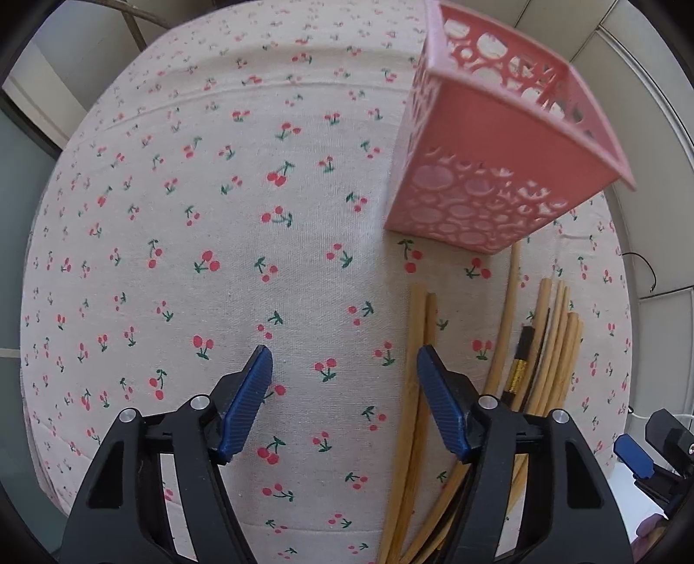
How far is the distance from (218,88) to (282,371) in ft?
0.722

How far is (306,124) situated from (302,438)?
18.8 cm

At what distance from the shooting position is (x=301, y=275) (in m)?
0.135

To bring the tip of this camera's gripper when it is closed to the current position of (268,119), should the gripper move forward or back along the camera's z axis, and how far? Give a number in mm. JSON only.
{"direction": "forward", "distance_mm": 22}

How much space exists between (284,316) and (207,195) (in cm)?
8.8

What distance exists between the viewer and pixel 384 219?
0.141 m

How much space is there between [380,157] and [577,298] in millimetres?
175

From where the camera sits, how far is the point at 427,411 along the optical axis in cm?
12.5

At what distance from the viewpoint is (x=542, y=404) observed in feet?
0.408

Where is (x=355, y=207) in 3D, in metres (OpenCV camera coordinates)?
(0.004, -0.042, 0.144)

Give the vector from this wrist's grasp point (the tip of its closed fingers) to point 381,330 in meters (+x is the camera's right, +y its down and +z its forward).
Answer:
(0.017, -0.011, 0.002)

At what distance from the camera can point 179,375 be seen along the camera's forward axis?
0.395ft

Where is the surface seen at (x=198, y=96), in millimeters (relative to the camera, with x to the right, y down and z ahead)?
(-123, -155, 156)

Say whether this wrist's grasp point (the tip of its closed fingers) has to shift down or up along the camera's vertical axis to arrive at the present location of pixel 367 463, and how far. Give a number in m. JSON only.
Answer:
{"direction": "down", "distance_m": 0.061}

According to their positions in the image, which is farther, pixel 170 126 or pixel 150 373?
pixel 170 126

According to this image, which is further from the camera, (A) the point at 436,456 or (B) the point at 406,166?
(A) the point at 436,456

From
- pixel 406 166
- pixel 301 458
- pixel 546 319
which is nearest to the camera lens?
pixel 406 166

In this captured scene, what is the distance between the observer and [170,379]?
0.119m

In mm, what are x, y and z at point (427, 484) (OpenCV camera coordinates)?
(47, 116, 117)

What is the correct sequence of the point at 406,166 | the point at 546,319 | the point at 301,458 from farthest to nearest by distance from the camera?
the point at 546,319 > the point at 301,458 > the point at 406,166

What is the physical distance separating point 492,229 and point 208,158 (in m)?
0.173

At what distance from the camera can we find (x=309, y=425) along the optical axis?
0.398 ft

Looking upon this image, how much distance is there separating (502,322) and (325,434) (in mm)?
117

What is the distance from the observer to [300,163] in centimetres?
14.7

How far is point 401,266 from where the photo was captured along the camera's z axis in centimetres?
13.9

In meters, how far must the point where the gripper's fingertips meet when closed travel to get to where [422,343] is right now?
0.039

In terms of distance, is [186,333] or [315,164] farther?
[315,164]
